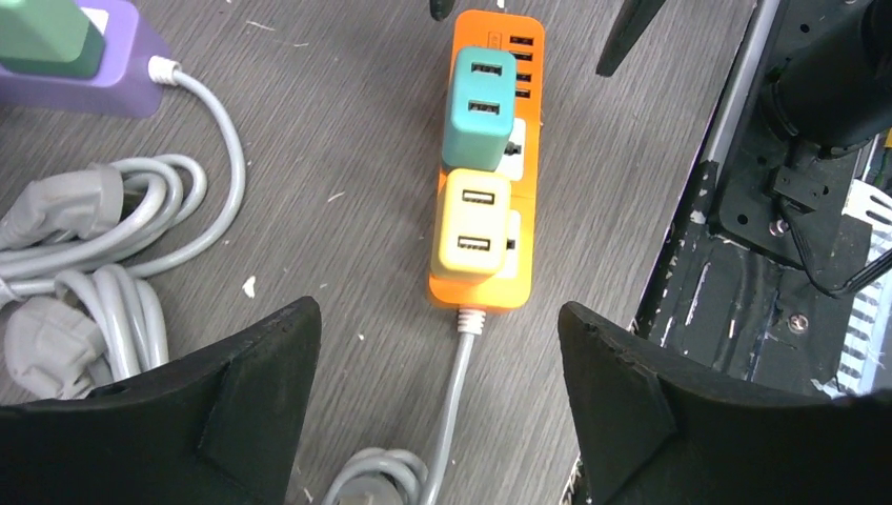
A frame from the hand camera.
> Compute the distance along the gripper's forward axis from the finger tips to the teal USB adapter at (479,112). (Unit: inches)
3.0
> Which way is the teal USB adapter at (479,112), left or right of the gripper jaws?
right
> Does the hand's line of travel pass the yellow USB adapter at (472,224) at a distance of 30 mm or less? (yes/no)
yes
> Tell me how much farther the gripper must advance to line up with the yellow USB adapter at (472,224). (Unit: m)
0.037
